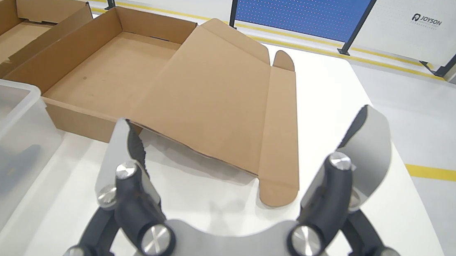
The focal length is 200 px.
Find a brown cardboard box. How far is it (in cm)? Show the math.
Pixel: (205, 85)
Opposite edges: (55, 43), (296, 132)
Size in pixels = √((296 − 55)² + (132 − 43)²) = 257 px
Actual size ≈ 48.3 cm
Depth = focal length × actual size ÷ size in pixels = 200 × 48.3 ÷ 257 = 37.6 cm
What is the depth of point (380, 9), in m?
2.112
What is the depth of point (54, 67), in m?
0.349
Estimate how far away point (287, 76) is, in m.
0.482
